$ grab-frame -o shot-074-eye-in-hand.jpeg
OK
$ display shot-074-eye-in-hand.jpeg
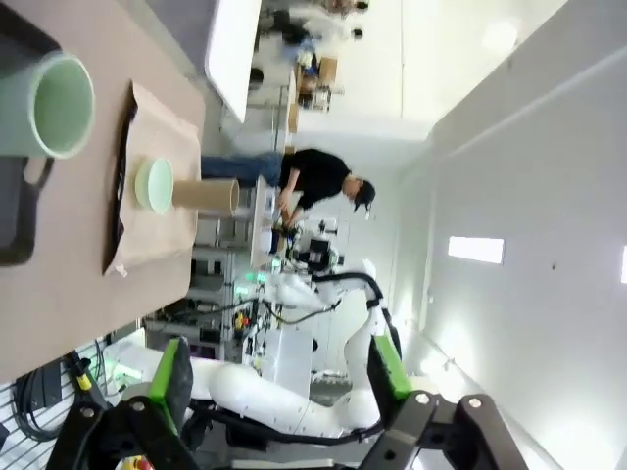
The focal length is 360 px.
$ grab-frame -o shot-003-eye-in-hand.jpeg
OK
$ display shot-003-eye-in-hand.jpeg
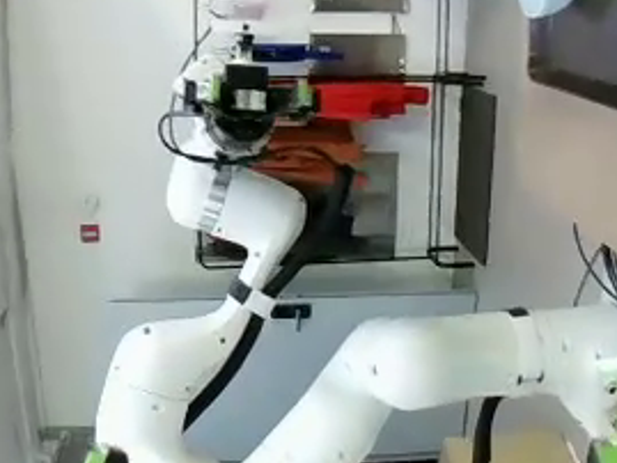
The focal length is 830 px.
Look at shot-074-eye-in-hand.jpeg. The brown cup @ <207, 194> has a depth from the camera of 0.83 meters.
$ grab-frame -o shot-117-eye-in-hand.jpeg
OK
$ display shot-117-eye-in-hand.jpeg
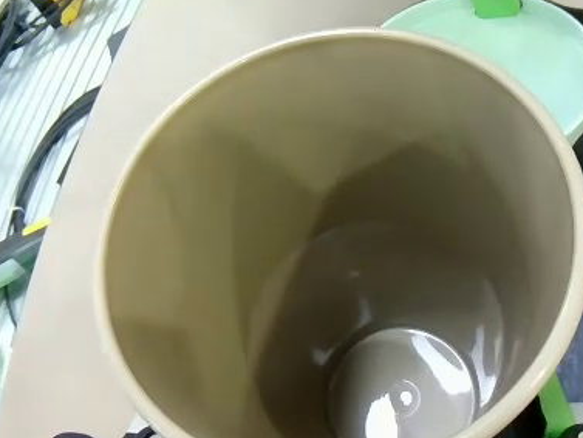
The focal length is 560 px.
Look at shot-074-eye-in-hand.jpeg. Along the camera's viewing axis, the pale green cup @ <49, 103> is 0.26 meters out.
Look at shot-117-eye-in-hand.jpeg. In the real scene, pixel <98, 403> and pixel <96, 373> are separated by 0.02 meters, point to point.
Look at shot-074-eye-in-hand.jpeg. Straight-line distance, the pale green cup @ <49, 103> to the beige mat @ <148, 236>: 0.49 meters.
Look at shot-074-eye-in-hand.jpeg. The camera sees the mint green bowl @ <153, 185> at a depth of 0.64 meters.
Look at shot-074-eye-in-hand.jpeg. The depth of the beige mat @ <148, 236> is 0.71 meters.
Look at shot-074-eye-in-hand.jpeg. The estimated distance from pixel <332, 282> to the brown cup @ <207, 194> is 0.41 meters.
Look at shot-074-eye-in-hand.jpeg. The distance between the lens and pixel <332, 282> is 0.98 meters.
